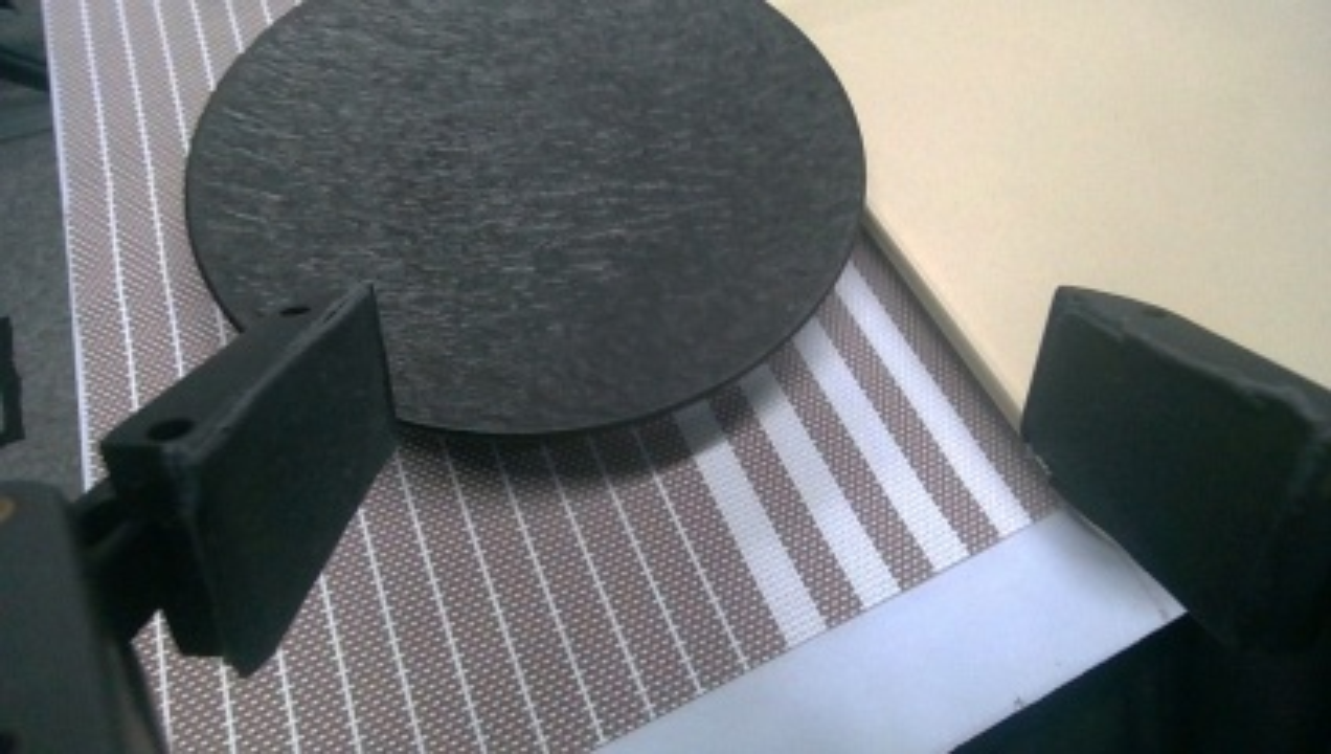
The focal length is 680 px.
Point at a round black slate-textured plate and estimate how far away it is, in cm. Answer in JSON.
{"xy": [566, 164], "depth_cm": 22.9}
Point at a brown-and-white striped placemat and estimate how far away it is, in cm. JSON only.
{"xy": [566, 579], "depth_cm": 17.5}
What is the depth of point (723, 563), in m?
0.179
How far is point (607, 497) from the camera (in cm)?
18.5
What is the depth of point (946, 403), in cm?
20.6
